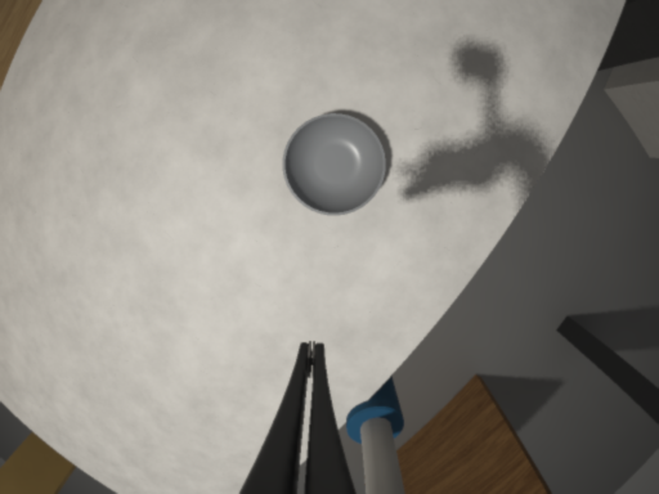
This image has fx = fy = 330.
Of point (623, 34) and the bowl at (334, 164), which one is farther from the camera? point (623, 34)
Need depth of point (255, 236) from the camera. approx. 40 cm
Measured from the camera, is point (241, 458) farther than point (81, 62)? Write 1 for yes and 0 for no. 1
